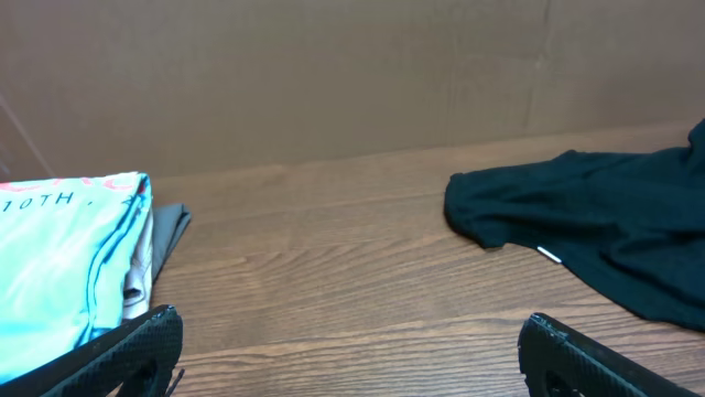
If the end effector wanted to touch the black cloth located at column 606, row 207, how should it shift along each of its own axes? 11.4 in right; 4.6 in down; 11.6 in forward
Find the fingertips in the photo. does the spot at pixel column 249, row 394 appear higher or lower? Lower
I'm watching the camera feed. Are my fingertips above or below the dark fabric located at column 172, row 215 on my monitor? Below
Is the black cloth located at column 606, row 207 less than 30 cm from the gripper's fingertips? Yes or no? No
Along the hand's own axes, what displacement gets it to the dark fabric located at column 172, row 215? 8.8 in left; 5.4 in down; 12.3 in forward
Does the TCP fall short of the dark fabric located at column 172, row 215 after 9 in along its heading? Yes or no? Yes
